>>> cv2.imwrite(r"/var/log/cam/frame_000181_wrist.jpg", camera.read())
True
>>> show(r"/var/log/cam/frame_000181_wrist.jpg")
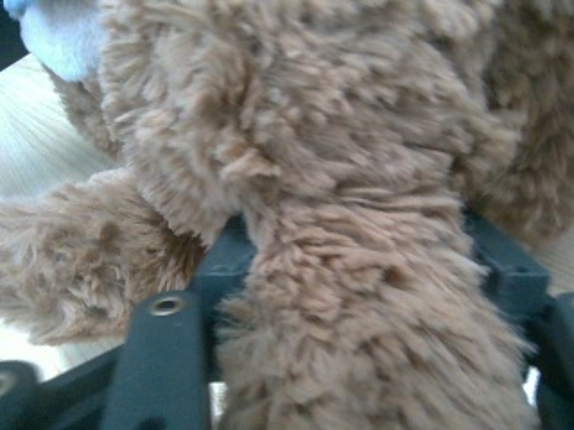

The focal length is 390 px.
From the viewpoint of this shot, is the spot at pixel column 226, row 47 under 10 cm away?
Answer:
yes
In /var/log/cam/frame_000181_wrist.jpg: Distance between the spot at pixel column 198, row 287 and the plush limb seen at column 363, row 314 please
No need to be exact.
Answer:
Taking depth into account, the spot at pixel column 198, row 287 and the plush limb seen at column 363, row 314 are 3 cm apart.
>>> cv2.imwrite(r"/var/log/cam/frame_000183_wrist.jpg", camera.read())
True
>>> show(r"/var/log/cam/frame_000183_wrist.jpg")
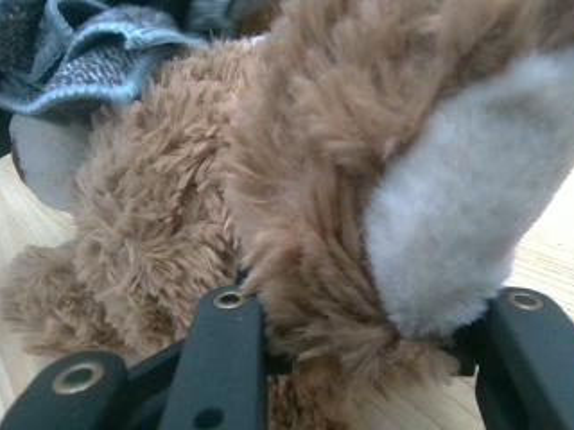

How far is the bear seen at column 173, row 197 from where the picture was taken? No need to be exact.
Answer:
From where the picture was taken, the bear seen at column 173, row 197 is about 10 cm away.
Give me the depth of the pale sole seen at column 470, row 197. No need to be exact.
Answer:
From the viewpoint of this photo, the pale sole seen at column 470, row 197 is 6 cm away.
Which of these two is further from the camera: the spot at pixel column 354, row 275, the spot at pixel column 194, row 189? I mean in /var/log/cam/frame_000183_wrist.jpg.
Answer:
Of the two, the spot at pixel column 354, row 275 and the spot at pixel column 194, row 189, the farther is the spot at pixel column 194, row 189.
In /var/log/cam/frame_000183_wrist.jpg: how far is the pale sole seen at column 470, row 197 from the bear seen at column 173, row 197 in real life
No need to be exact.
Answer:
Measured in 3D, the distance from the bear seen at column 173, row 197 to the pale sole seen at column 470, row 197 is 7 cm.
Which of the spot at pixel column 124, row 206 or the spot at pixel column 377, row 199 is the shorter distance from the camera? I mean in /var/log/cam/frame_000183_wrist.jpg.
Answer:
Comparing the spot at pixel column 124, row 206 and the spot at pixel column 377, row 199, the smaller distance from the camera belongs to the spot at pixel column 377, row 199.
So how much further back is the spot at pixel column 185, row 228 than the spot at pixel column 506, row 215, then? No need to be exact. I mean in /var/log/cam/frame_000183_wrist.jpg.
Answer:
The extra depth of the spot at pixel column 185, row 228 over the spot at pixel column 506, row 215 is 4 cm.
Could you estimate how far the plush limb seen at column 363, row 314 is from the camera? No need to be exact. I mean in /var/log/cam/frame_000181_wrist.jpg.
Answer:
The plush limb seen at column 363, row 314 has a depth from the camera of 6 cm.
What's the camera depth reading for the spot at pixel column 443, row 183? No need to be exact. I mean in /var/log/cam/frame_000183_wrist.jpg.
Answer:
Seen from the camera, the spot at pixel column 443, row 183 lies at a depth of 6 cm.
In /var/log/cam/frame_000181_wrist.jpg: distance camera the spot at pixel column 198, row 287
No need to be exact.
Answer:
Seen from the camera, the spot at pixel column 198, row 287 lies at a depth of 7 cm.
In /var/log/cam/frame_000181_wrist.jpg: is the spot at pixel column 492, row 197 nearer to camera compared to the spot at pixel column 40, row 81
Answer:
yes
